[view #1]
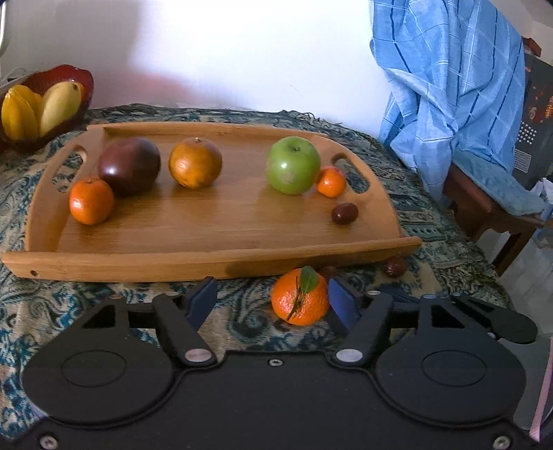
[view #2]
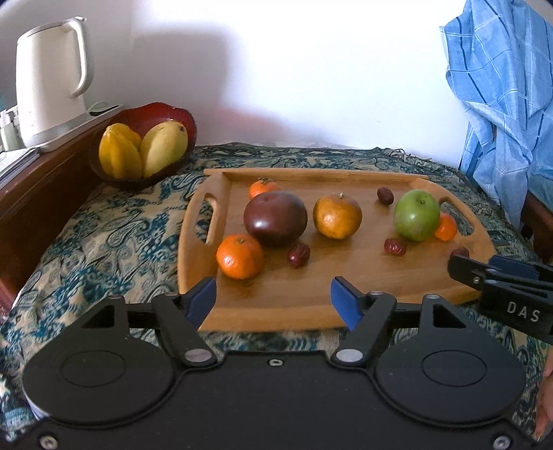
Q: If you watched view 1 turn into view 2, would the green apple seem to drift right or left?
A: right
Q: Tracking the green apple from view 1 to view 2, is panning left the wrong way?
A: yes
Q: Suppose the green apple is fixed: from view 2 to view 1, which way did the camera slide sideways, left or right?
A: right
